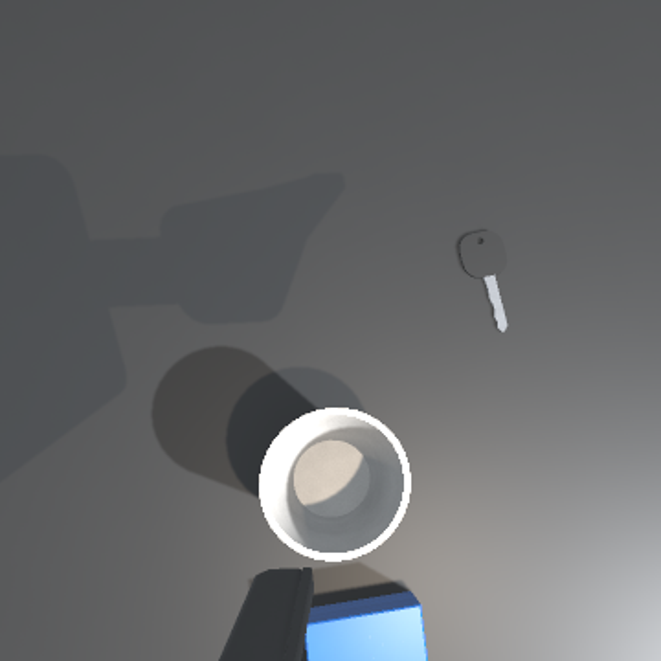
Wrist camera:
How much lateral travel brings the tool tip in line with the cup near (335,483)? left: 7.4cm
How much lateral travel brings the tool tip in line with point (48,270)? left: 23.0cm
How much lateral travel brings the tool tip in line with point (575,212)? right: 6.7cm
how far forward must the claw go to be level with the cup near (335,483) 26.5cm
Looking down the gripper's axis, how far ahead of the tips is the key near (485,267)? 35.0cm
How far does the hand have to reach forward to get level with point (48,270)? 31.7cm
